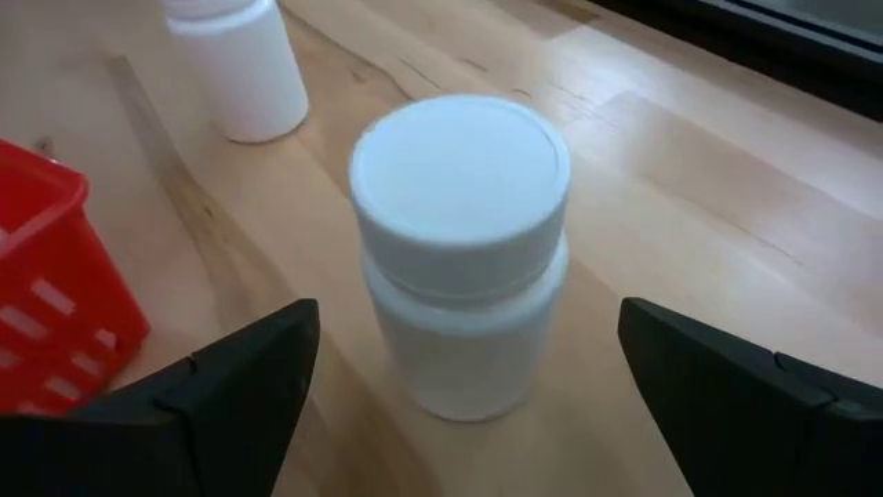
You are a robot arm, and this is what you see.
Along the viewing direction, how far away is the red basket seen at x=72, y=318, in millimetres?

approx. 105 mm

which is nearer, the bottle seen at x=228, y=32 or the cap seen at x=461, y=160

the cap

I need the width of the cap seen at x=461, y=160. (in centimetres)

approx. 3.1 cm

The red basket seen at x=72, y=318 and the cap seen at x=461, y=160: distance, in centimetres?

approx. 10.1 cm

